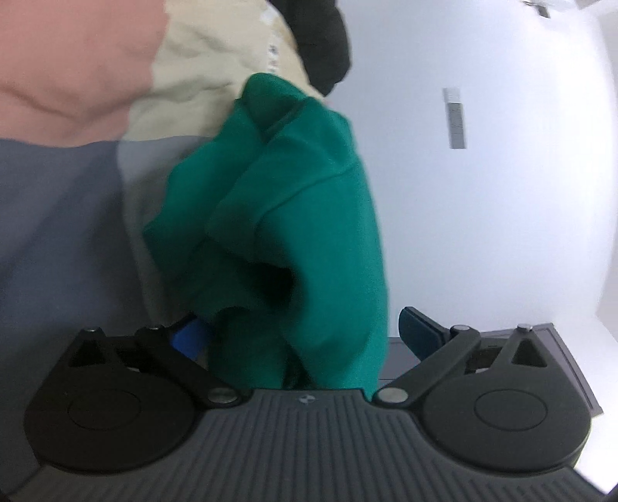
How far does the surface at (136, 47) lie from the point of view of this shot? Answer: around 12.6 cm
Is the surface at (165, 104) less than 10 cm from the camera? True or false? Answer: false
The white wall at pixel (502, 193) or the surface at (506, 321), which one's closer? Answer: the white wall at pixel (502, 193)
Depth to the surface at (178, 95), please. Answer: around 18.0 cm
